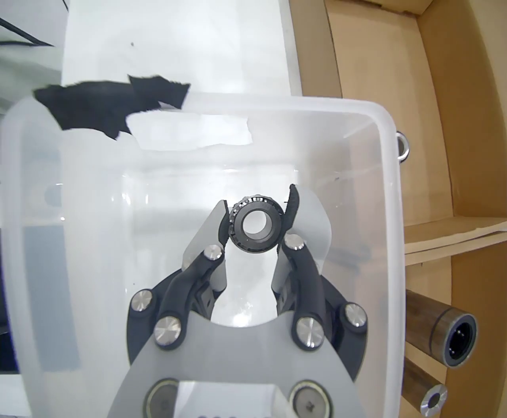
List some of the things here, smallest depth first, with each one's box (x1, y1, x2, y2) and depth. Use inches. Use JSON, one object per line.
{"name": "translucent plastic bin", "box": [0, 93, 404, 418], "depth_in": 6.5}
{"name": "silver metal ring", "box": [396, 131, 410, 163], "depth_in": 7.8}

